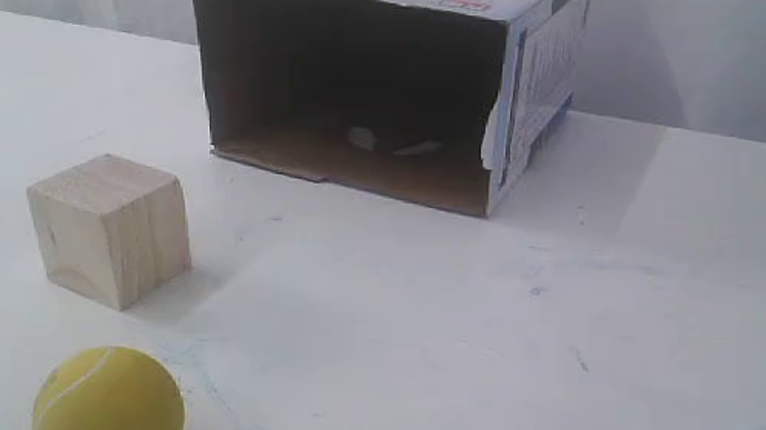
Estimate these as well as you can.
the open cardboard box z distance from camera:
28.5 inches.
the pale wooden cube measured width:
3.4 inches.
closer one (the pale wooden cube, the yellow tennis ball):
The yellow tennis ball.
